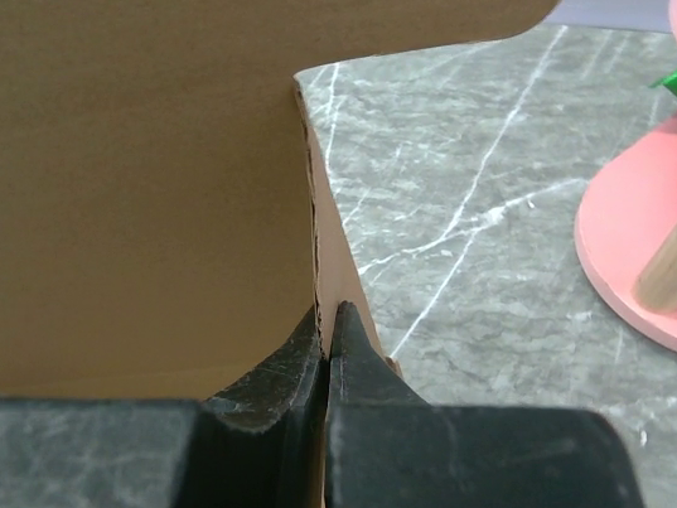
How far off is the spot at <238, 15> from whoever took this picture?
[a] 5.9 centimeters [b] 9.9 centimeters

[b]

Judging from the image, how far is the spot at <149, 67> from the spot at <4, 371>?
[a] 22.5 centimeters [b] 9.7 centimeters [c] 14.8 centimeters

[a]

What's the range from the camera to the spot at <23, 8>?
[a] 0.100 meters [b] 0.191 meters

[a]

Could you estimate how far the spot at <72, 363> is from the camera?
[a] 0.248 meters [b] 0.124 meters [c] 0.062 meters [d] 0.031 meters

[a]

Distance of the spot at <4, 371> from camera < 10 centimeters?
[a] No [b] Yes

[a]

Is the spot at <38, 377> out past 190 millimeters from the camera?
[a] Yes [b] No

[a]

